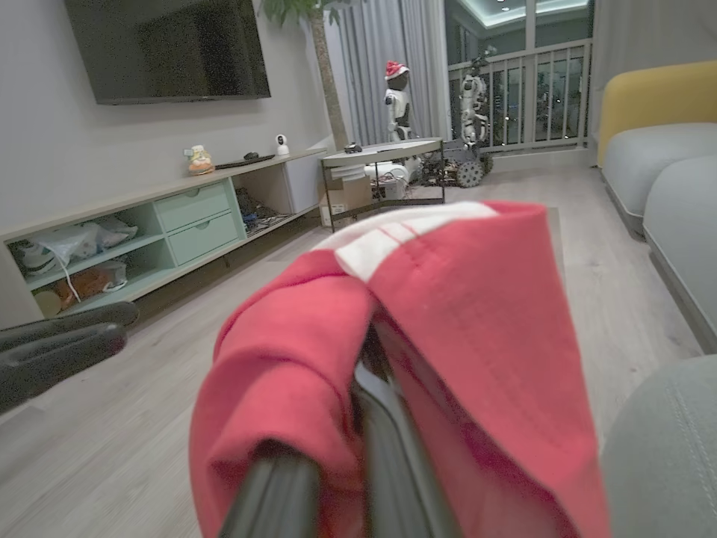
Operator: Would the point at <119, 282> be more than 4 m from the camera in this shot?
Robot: nope
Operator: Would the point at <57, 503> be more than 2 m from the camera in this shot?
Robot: nope
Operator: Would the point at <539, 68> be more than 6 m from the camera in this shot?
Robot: nope
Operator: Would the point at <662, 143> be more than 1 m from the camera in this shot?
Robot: yep
